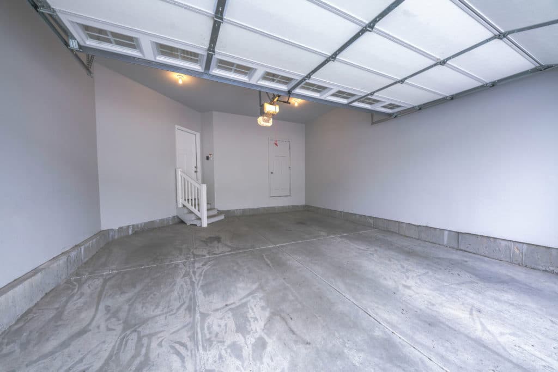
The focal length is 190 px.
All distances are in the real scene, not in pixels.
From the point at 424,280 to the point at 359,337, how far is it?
144 centimetres

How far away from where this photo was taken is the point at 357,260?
2.97m

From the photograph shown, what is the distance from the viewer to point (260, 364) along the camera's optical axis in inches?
51.2

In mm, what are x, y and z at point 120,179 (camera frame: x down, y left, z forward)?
(-132, 3187, 3924)

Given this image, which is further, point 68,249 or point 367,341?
point 68,249

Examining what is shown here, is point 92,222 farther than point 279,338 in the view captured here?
Yes

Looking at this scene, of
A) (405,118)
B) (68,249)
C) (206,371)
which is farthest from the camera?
(405,118)

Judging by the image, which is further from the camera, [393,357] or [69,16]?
[69,16]

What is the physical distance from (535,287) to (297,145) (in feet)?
20.7

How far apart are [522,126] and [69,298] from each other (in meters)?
6.03

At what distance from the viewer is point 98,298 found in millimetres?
2023

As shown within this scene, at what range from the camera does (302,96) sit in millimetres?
3363

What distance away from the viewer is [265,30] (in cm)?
188

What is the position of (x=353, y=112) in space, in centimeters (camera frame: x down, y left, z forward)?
(-204, -206, 540)

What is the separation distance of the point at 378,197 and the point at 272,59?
400 cm

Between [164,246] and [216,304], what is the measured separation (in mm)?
2146

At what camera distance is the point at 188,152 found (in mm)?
5863

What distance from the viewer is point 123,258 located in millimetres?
2980

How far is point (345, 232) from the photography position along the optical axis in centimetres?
447

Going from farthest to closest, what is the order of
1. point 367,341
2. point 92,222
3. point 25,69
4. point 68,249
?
point 92,222 > point 68,249 > point 25,69 > point 367,341

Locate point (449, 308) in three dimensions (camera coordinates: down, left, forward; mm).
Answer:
(1186, -1655, 1895)

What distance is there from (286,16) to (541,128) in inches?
144

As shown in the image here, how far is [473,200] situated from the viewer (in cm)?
327
